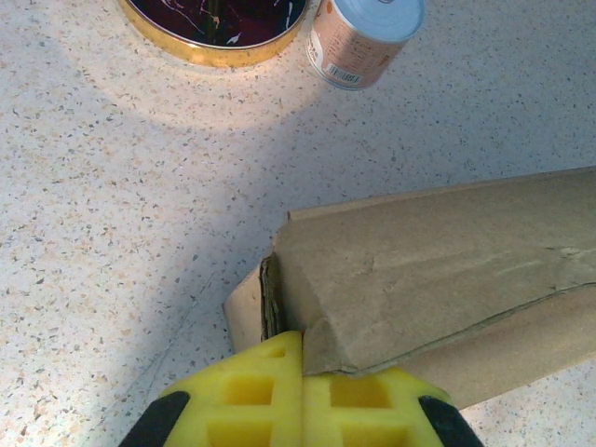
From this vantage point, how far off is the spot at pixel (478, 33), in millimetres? 366 mm
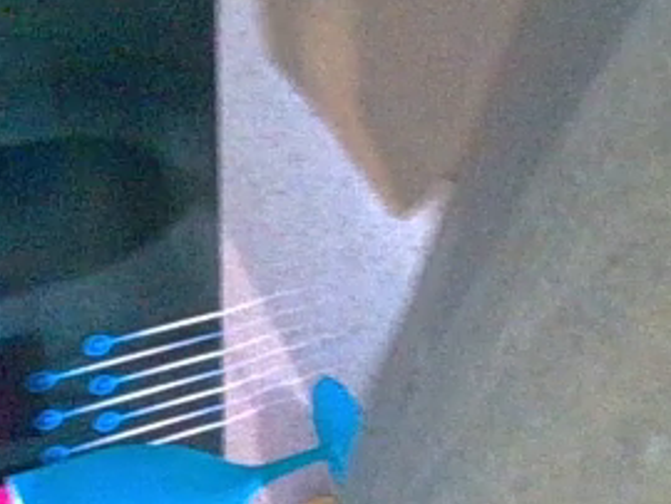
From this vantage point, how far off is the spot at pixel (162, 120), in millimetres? 557 mm
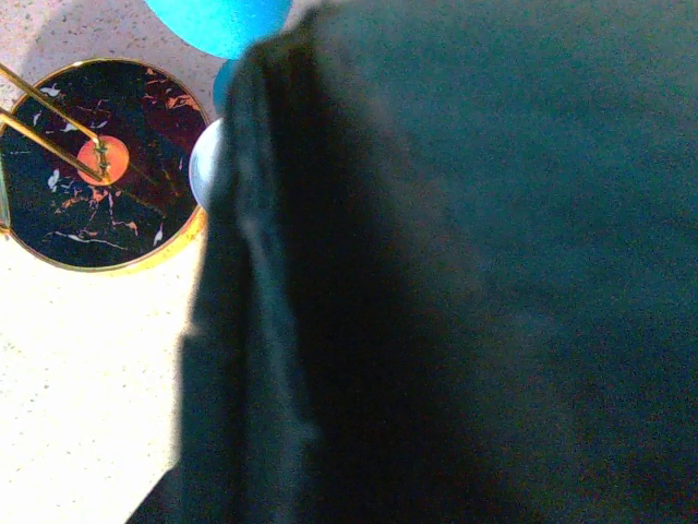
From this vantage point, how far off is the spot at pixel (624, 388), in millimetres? 180 mm
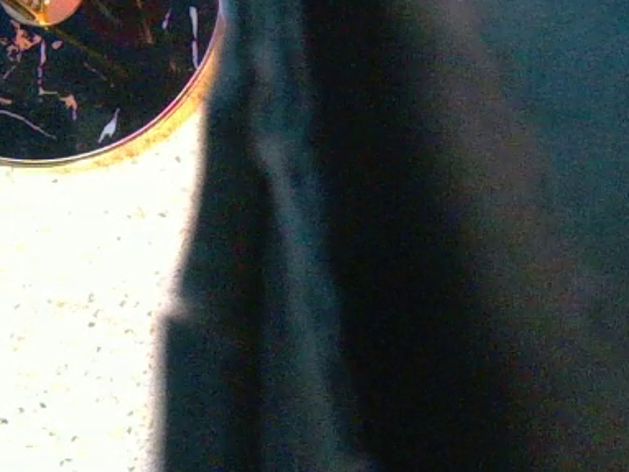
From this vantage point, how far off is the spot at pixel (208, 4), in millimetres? 272 mm
